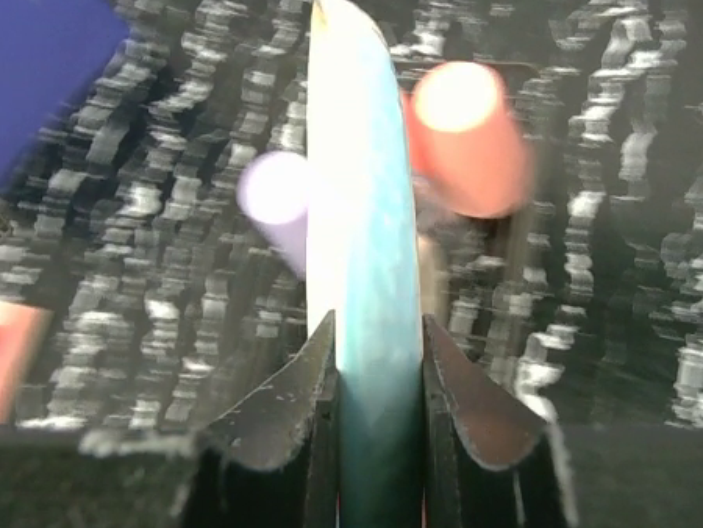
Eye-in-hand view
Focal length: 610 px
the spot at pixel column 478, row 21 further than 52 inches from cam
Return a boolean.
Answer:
false
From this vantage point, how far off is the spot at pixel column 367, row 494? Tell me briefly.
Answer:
Somewhere near 4.1 inches.
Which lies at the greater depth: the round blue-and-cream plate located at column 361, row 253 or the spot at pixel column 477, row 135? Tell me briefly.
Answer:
The spot at pixel column 477, row 135 lies farther out.
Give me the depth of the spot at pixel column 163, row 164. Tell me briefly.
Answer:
28.2 inches from the camera.
